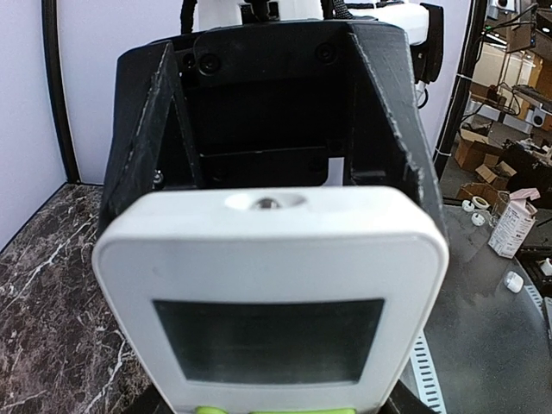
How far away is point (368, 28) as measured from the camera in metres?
0.08

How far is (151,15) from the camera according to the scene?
0.53 m

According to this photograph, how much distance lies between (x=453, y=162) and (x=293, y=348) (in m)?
3.88

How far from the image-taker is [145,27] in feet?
1.80

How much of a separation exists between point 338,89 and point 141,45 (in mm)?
658

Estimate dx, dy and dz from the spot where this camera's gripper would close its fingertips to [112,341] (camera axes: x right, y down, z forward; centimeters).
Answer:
(-22.9, 13.9, 26.7)

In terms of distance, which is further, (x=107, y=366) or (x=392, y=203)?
(x=107, y=366)

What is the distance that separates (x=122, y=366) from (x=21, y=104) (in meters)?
0.63

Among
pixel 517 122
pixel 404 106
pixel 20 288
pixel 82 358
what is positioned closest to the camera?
pixel 404 106

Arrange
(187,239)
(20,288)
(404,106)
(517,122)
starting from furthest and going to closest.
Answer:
(517,122) → (20,288) → (404,106) → (187,239)

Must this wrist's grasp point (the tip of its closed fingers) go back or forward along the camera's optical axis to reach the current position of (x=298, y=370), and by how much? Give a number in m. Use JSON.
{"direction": "back", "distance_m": 0.041}

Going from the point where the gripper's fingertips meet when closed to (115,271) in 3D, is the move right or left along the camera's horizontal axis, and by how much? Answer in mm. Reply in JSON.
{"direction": "left", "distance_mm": 27}

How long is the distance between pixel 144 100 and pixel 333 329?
6.9cm

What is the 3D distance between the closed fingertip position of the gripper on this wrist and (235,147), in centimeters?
8.5

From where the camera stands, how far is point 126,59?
8.1 centimetres

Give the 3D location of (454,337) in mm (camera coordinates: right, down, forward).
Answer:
(313, 218, 397)

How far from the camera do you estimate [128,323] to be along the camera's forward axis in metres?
0.05

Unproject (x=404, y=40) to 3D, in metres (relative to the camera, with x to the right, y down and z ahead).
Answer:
(0.042, -0.052, 0.075)

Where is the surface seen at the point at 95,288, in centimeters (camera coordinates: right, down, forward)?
(-29.5, 13.6, 43.1)

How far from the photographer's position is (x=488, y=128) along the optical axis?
339.3 centimetres

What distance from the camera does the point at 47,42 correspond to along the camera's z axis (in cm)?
52.0

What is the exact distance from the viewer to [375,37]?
7.7 cm

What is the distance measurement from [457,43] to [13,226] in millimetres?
1123

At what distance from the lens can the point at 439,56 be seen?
0.34 meters

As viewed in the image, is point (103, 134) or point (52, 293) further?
point (103, 134)

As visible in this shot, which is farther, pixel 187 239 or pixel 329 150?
pixel 329 150

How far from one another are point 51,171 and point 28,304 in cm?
43.3
